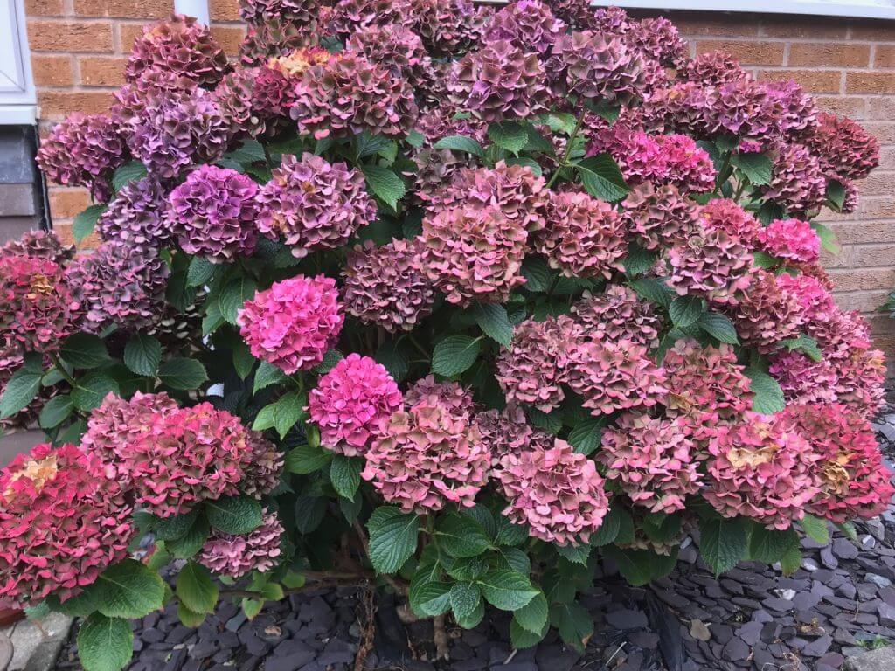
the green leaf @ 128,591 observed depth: 1.5 m
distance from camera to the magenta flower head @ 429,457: 1.4 m
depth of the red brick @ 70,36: 2.4 m
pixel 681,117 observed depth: 2.1 m
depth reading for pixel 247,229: 1.6 m
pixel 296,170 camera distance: 1.5 m
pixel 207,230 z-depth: 1.5 m
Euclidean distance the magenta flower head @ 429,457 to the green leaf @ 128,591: 0.5 m
